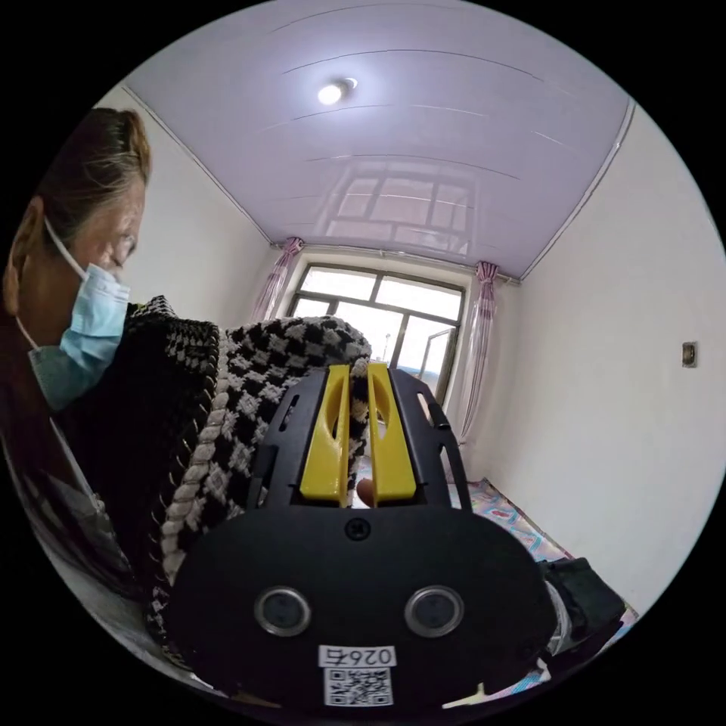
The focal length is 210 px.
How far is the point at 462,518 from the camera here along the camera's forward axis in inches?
1.78

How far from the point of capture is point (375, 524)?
0.151 feet

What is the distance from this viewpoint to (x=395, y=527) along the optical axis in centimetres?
4.5
